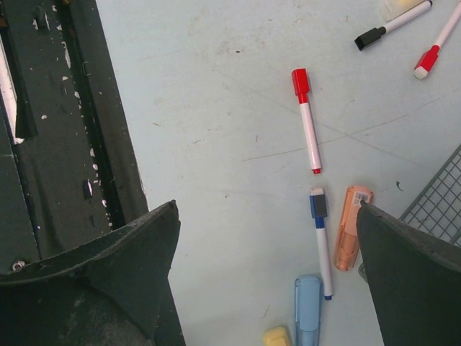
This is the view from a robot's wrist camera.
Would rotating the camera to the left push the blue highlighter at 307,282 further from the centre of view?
Yes.
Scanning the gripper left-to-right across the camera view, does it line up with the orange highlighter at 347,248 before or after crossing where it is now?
After.
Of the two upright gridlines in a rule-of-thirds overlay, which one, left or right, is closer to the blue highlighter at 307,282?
Right.
